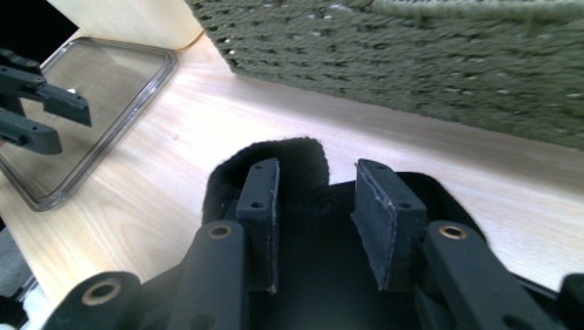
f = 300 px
**Say the depth of pixel column 94, row 165. Roughly is fine.**
About 28 cm from the camera.

**Say the depth of pixel column 325, row 15. Roughly is fine.**
About 16 cm from the camera.

**Say the depth of pixel column 478, row 235. Roughly is fine.**
About 7 cm from the camera.

**Say the depth of pixel column 446, row 238. Roughly is fine.**
About 7 cm from the camera.

**Say the depth of pixel column 408, row 219. Roughly is fine.**
About 7 cm from the camera.

**Say the depth of pixel column 328, row 70. Roughly is fine.**
About 19 cm from the camera.

**Please compute the straight-line distance between pixel column 328, row 70 and pixel column 446, row 238. Roughly is fine.**
About 15 cm.

